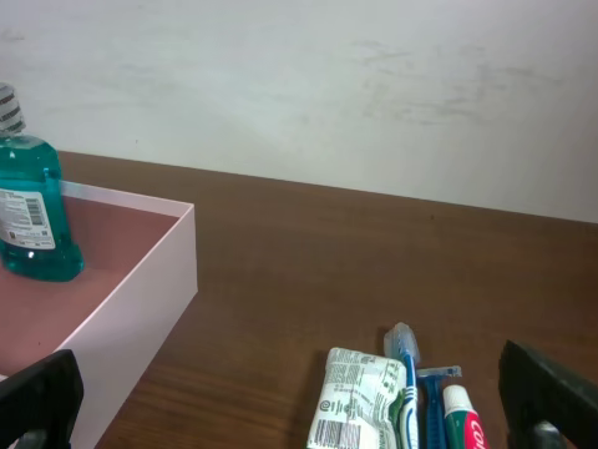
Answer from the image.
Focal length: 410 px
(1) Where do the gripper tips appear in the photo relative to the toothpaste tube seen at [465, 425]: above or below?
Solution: Above
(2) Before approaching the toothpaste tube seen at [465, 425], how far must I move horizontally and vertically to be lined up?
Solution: 11.9 centimeters to the right, then 15.0 centimeters down
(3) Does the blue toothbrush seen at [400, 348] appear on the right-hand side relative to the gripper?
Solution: Yes
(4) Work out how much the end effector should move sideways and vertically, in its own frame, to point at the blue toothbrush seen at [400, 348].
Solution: 9.7 centimeters to the right, then 14.7 centimeters down
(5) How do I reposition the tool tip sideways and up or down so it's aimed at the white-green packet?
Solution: 5.1 centimeters to the right, then 13.3 centimeters down
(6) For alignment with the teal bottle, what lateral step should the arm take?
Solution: 20.6 centimeters to the left
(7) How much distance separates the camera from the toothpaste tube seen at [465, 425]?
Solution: 25.2 centimeters
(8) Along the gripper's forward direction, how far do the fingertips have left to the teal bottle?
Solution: 23.0 centimeters
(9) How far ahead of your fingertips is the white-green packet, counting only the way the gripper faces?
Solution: 10.6 centimeters
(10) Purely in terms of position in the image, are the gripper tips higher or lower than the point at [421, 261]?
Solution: Lower
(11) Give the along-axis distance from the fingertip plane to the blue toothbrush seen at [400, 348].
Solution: 17.3 centimeters
